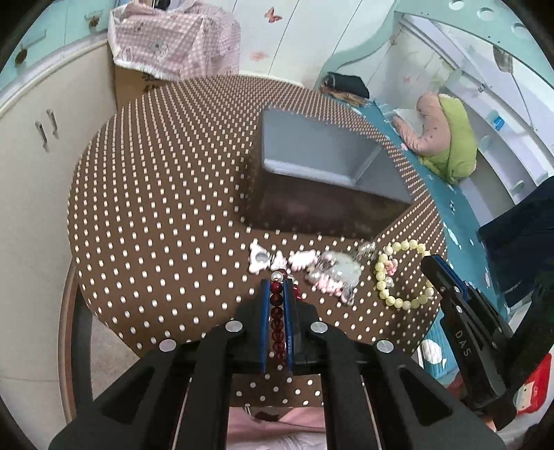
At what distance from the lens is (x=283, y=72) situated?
134.5cm

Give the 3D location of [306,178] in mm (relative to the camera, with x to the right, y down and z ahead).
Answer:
(19, -36, 140)

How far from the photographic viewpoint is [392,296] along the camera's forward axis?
192 mm

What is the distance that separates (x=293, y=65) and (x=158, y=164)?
5.463 ft

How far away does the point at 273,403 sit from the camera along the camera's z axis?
11.6cm

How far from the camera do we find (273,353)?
13.7 centimetres

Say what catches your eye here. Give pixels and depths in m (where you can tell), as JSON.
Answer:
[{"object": "pink checked cloth", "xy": [173, 38]}, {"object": "cabinet", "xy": [31, 166]}, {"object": "open grey box", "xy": [322, 156], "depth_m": 0.236}, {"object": "brown dotted table", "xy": [166, 208], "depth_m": 0.173}, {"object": "dark red bead bracelet", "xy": [277, 312]}]

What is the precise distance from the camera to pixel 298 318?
0.259 ft

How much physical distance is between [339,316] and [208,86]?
0.422 m

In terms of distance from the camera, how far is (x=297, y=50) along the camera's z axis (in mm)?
1176

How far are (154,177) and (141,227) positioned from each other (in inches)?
2.37

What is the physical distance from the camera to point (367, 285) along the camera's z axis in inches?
7.55

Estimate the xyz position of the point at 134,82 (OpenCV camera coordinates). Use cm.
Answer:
(-68.4, -71.4, 65.6)

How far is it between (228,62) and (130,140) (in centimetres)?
120.3

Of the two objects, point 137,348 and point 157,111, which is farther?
point 157,111

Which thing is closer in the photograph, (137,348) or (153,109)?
(137,348)

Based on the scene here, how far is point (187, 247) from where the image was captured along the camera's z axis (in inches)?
6.34

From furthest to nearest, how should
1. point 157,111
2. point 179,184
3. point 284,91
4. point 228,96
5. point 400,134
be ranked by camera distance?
1. point 400,134
2. point 284,91
3. point 228,96
4. point 157,111
5. point 179,184
